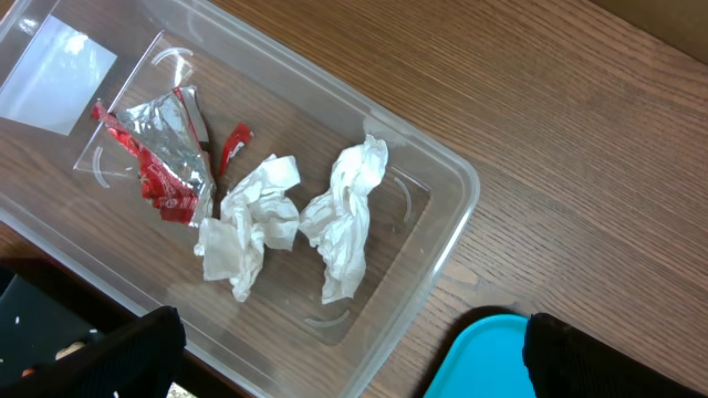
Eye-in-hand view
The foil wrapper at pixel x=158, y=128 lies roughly 29 centimeters from the fingertips.
